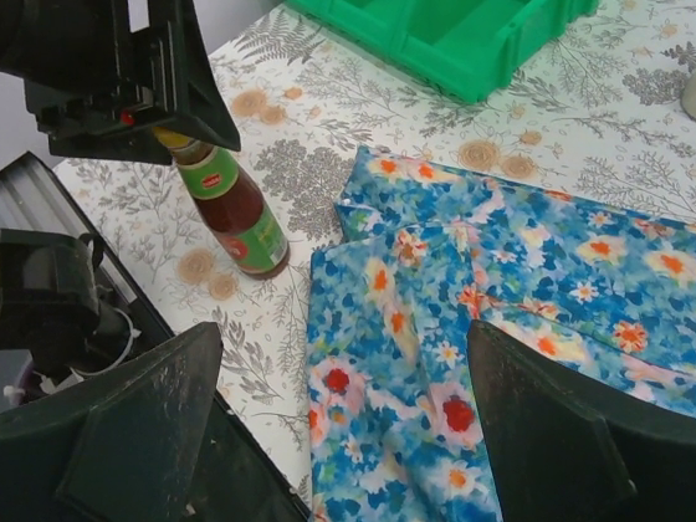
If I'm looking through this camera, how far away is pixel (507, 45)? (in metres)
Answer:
0.466
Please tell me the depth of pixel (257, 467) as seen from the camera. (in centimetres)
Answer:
38.5
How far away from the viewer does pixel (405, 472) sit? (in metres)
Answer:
0.331
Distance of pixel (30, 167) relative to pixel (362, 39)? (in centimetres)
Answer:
43.5
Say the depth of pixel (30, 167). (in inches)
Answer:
23.7
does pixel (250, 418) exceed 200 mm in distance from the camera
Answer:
yes
